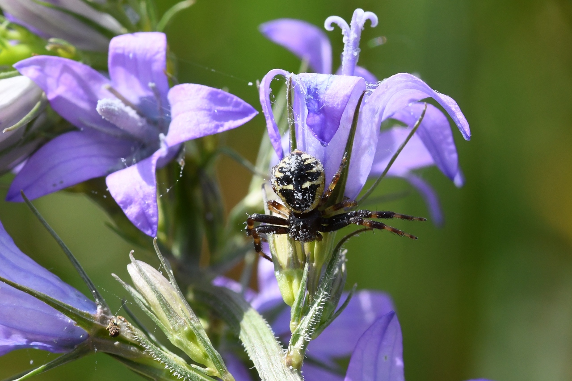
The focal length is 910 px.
I'd like the distance from the camera to the small spider in background at x=311, y=204. Answer: 2.8 inches
What's the minimum gripper opening that fits around the bell-shaped purple flower at x=121, y=122? Answer: 0.8 inches
Actual length of the small spider in background at x=311, y=204, please. Answer: 0.5 inches
how far away is the purple petal at x=68, y=163 from the camera in this shot Answer: 2.8 inches
From the image, estimate how long the narrow leaf at x=71, y=258 really is. Answer: 0.4 inches
Please report the distance between the lens and the bell-shaped purple flower at x=121, y=122. Answer: 3.0 inches
